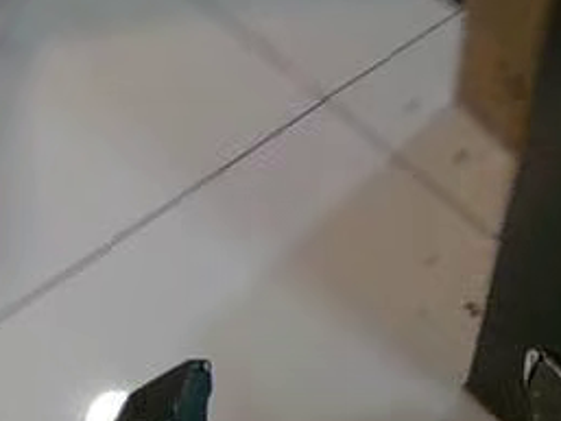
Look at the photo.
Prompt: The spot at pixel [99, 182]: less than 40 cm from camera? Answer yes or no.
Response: no

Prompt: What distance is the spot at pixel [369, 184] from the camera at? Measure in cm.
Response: 95.5

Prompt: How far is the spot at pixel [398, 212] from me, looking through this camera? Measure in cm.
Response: 93.2

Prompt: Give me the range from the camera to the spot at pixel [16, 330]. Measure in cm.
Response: 88.7

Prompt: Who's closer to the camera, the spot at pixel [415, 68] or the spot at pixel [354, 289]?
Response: spot at pixel [354, 289]

